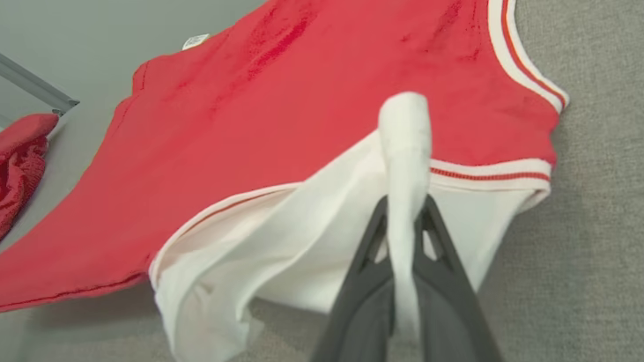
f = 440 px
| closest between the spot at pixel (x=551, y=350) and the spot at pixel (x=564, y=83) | The spot at pixel (x=551, y=350) |
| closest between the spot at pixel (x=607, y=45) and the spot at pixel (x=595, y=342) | The spot at pixel (x=595, y=342) |
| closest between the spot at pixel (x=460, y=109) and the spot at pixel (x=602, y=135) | The spot at pixel (x=602, y=135) |
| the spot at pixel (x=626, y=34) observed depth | 18.6 centimetres |
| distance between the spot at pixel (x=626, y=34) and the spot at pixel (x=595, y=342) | 14.5 centimetres |
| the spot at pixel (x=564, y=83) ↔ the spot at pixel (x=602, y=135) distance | 3.6 centimetres |
